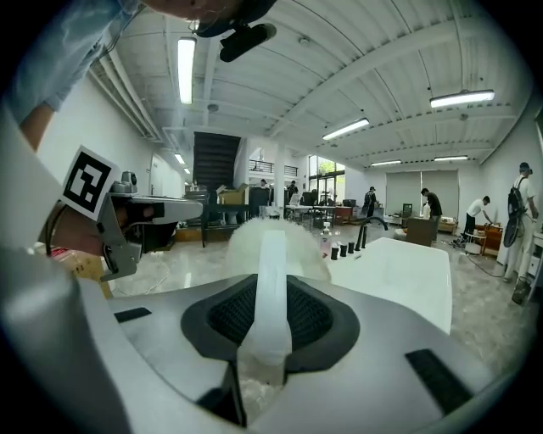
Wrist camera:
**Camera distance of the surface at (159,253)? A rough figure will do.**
1.8 meters

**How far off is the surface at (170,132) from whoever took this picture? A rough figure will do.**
2.4 meters

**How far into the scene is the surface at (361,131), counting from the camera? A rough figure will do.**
2.7 meters

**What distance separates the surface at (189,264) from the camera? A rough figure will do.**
1.6 meters

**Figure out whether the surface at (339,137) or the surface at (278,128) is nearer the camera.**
The surface at (278,128)

